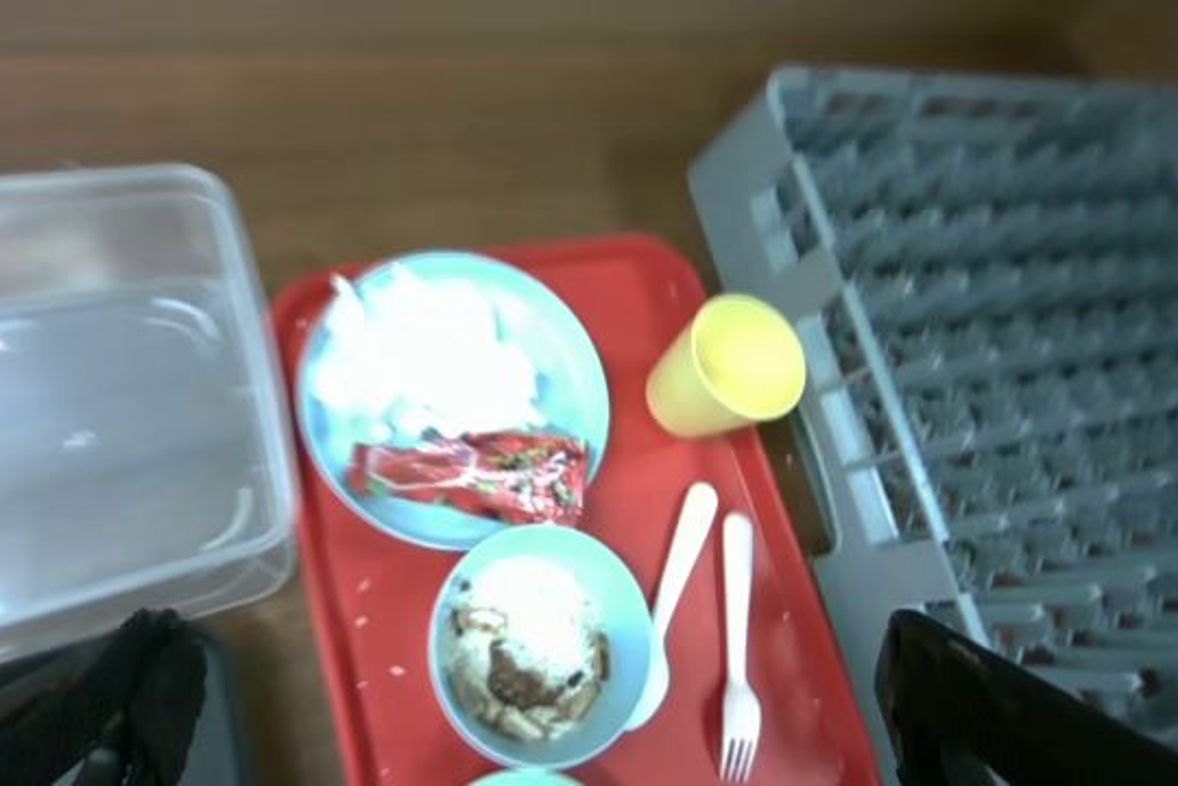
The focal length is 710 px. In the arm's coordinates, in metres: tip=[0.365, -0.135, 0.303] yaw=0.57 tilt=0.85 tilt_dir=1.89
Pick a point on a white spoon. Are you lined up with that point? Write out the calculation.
White spoon: at (701, 501)
Spot straight below the gripper: (375, 656)
Gap right in the picture ≈ 0.197 m
Gap up in the picture ≈ 0.097 m
Picture right, in the arm's axes = (cos(yaw), sin(yaw)) = (cos(0.57), sin(0.57)) = (0.842, 0.540)
Picture up, in the arm's axes = (-sin(yaw), cos(yaw)) = (-0.540, 0.842)
Move = gap right * picture right + gap up * picture up = 0.197 * (0.842, 0.540) + 0.097 * (-0.540, 0.842) = (0.113, 0.188) m
Target = tip + move = (0.365, -0.135) + (0.113, 0.188) = (0.478, 0.053) m
Distance to move = sqrt(0.113^2 + 0.188^2) = 0.219 m
Lined up (within 0.02 m)? 0.219 >= 0.02, so no
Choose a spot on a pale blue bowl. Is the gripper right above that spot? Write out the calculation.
Pale blue bowl: at (561, 544)
Spot straight below the gripper: (375, 656)
Gap right in the picture ≈ 0.094 m
Gap up in the picture ≈ 0.060 m
Picture right, in the arm's axes = (cos(yaw), sin(yaw)) = (cos(0.57), sin(0.57)) = (0.842, 0.540)
Picture up, in the arm's axes = (-sin(yaw), cos(yaw)) = (-0.540, 0.842)
Move = gap right * picture right + gap up * picture up = 0.094 * (0.842, 0.540) + 0.060 * (-0.540, 0.842) = (0.047, 0.101) m
Target = tip + move = (0.365, -0.135) + (0.047, 0.101) = (0.412, -0.034) m
Distance to move = sqrt(0.047^2 + 0.101^2) = 0.111 m
Lined up (within 0.02 m)? 0.111 >= 0.02, so no
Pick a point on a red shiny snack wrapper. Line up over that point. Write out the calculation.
Red shiny snack wrapper: at (507, 477)
Spot straight below the gripper: (375, 656)
Gap right in the picture ≈ 0.064 m
Gap up in the picture ≈ 0.098 m
Picture right, in the arm's axes = (cos(yaw), sin(yaw)) = (cos(0.57), sin(0.57)) = (0.842, 0.540)
Picture up, in the arm's axes = (-sin(yaw), cos(yaw)) = (-0.540, 0.842)
Move = gap right * picture right + gap up * picture up = 0.064 * (0.842, 0.540) + 0.098 * (-0.540, 0.842) = (0.001, 0.117) m
Target = tip + move = (0.365, -0.135) + (0.001, 0.117) = (0.366, -0.018) m
Distance to move = sqrt(0.001^2 + 0.117^2) = 0.117 m
Lined up before moving (within 0.02 m)? 0.117 >= 0.02, so no
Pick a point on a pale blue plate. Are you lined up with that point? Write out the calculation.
Pale blue plate: at (542, 324)
Spot straight below the gripper: (375, 656)
Gap right in the picture ≈ 0.089 m
Gap up in the picture ≈ 0.206 m
Picture right, in the arm's axes = (cos(yaw), sin(yaw)) = (cos(0.57), sin(0.57)) = (0.842, 0.540)
Picture up, in the arm's axes = (-sin(yaw), cos(yaw)) = (-0.540, 0.842)
Move = gap right * picture right + gap up * picture up = 0.089 * (0.842, 0.540) + 0.206 * (-0.540, 0.842) = (-0.036, 0.222) m
Target = tip + move = (0.365, -0.135) + (-0.036, 0.222) = (0.329, 0.087) m
Distance to move = sqrt((-0.036)^2 + 0.222^2) = 0.225 m
Lined up (within 0.02 m)? 0.225 >= 0.02, so no
